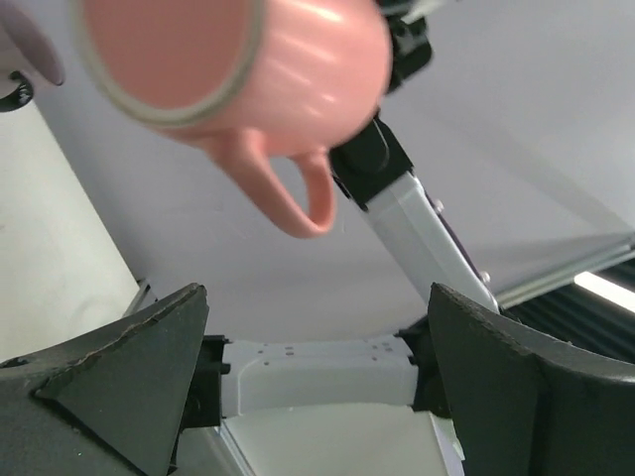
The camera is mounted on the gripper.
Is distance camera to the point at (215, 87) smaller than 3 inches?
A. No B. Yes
A. No
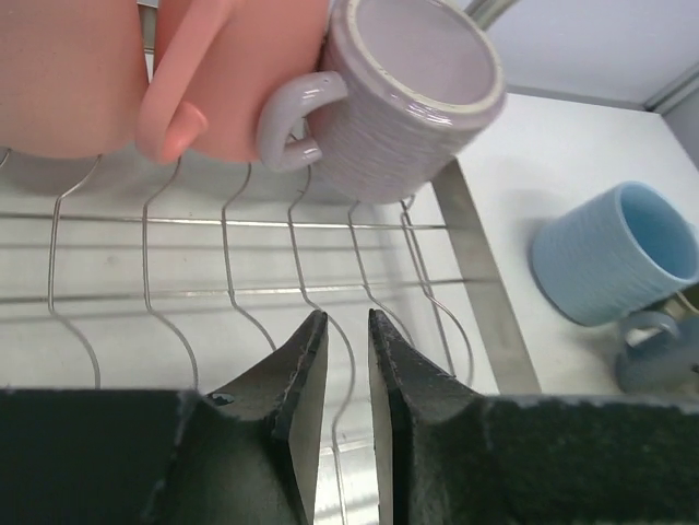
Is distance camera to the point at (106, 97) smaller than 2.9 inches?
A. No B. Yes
A. No
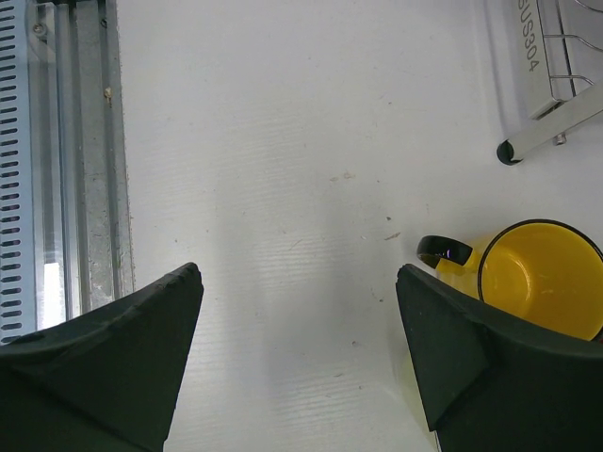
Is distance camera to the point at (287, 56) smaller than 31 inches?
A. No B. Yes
B. Yes
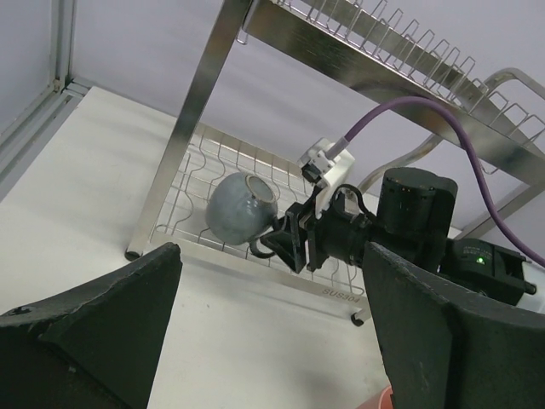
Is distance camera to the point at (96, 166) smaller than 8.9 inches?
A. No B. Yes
A. No
